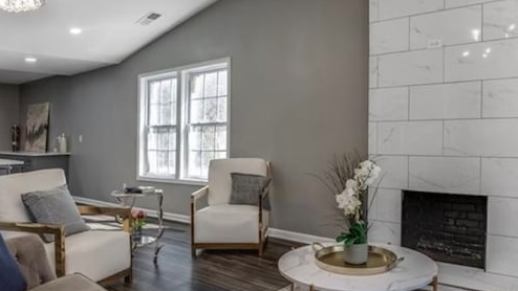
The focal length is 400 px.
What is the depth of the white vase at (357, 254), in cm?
235.5
